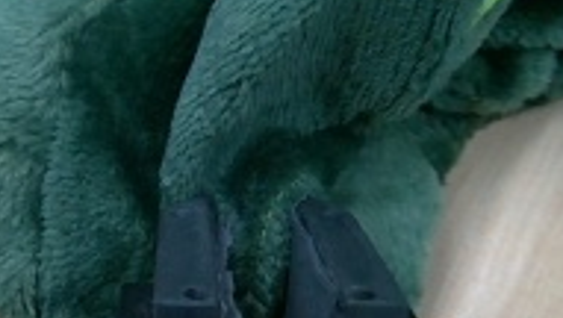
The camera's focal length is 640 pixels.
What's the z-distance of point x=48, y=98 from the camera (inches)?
4.6 in
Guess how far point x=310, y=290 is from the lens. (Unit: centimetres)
8.2 cm
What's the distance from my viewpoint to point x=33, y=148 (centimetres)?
11.7 cm
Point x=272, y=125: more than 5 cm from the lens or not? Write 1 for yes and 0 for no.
1
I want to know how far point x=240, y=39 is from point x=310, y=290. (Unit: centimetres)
3.5 cm
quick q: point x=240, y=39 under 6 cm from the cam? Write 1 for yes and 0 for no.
0
